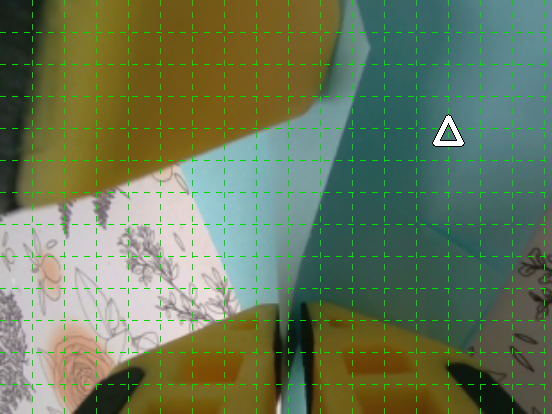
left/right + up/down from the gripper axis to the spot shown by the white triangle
30 millimeters right, 46 millimeters up.
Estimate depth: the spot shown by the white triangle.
78 millimeters.
